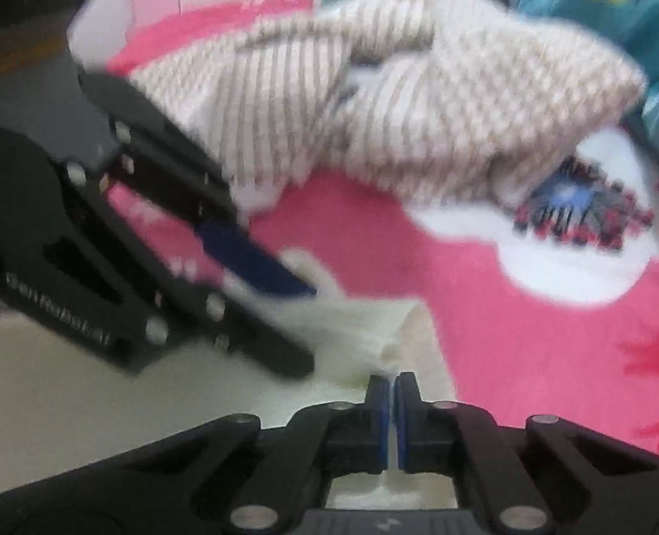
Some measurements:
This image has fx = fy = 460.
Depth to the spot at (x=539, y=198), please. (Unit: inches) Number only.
12.5
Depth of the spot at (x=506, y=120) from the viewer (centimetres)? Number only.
26.7
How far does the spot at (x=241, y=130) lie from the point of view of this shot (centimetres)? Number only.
33.4
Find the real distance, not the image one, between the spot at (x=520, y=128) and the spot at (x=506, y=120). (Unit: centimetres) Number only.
1.1
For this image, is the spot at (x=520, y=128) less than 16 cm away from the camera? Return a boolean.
false
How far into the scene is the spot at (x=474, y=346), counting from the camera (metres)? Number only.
0.239
